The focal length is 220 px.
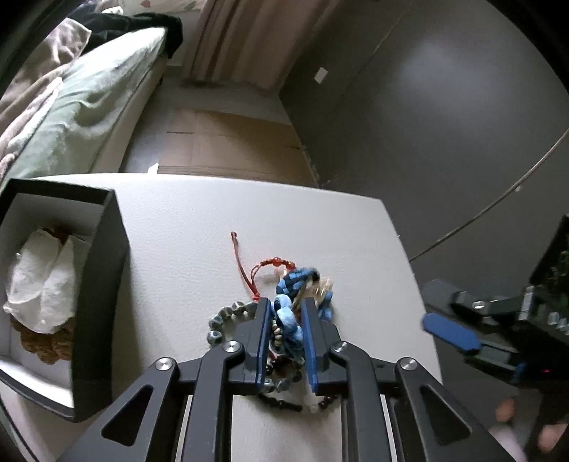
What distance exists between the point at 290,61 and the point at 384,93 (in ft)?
2.812

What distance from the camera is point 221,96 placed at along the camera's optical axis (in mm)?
1104

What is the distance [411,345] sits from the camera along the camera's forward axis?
0.591 ft

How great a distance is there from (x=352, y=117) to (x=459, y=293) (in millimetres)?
867

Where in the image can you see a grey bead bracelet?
[225,314]

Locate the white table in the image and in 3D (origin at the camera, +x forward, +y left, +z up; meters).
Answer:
(319, 227), at (0.212, -0.034, 0.003)

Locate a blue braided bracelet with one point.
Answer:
(289, 281)

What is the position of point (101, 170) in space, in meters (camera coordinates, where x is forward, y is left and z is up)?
(0.353, 0.402, 0.142)

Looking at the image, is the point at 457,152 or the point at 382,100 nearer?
the point at 457,152

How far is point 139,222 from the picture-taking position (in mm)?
141

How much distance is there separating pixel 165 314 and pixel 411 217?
25.39 inches

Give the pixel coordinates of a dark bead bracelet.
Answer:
(279,404)

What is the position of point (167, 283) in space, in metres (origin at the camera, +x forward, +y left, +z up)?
(0.130, 0.078, -0.034)

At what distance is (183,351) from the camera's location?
0.367 feet

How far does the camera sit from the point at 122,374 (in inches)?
3.34

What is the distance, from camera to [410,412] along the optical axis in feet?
0.135

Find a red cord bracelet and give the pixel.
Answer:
(269, 265)

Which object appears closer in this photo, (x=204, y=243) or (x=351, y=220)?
(x=204, y=243)

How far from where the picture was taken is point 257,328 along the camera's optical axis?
0.092 m

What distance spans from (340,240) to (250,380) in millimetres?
170

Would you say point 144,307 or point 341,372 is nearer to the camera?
point 341,372

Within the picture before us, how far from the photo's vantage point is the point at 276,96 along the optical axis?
1.364m

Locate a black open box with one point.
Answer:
(99, 285)
